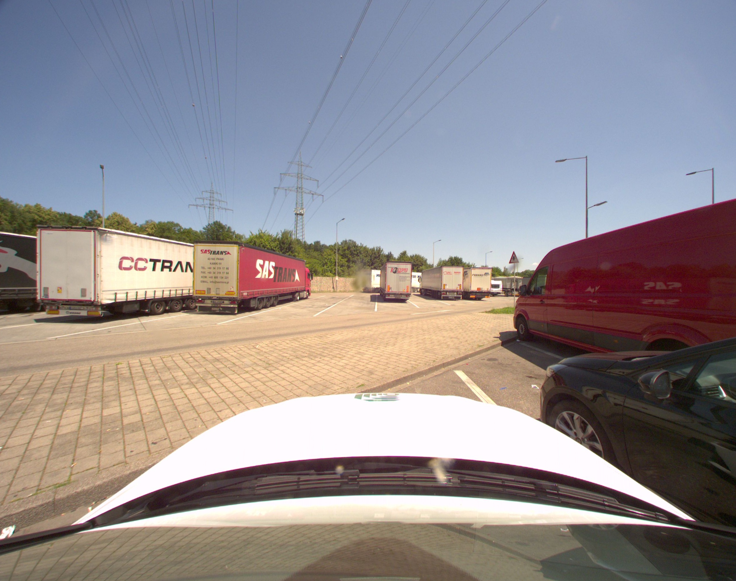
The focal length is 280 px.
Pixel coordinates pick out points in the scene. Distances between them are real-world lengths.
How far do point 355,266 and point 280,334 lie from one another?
4876cm

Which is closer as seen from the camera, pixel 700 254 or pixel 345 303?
pixel 700 254

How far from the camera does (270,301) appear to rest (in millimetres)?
19727

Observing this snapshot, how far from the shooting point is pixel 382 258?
6129cm

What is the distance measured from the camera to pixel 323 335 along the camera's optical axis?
7975 mm

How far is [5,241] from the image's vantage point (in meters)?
13.2

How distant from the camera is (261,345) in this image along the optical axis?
21.8 ft

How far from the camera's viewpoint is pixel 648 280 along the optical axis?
13.2 ft

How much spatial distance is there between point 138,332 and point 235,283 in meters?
5.13

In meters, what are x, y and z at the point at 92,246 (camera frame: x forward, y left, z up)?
(11.15, 11.35, 1.68)

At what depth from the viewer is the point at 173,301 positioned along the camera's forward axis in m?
15.7

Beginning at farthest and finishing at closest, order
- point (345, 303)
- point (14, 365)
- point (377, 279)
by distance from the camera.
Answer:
point (377, 279), point (345, 303), point (14, 365)

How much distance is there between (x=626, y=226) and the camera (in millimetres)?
4546

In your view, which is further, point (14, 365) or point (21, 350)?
point (21, 350)

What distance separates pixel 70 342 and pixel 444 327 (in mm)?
11624

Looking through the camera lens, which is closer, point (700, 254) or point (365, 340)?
point (700, 254)

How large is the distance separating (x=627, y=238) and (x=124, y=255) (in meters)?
17.5

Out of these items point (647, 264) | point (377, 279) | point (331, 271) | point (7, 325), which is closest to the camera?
point (647, 264)

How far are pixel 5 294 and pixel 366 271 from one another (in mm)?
39117

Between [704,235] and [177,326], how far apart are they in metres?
14.7

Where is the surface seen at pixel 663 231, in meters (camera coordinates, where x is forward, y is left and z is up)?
(3.88, -4.09, 0.80)

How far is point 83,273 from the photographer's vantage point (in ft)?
37.3

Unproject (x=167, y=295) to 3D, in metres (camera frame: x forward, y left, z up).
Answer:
(15.22, 11.35, -0.36)
